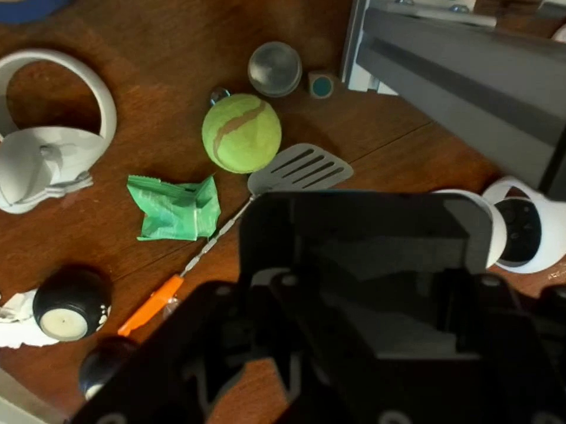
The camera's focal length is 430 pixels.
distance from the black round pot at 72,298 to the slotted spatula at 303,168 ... 24.0 cm
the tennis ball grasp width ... 6.1 cm
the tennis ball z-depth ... 32.0 cm
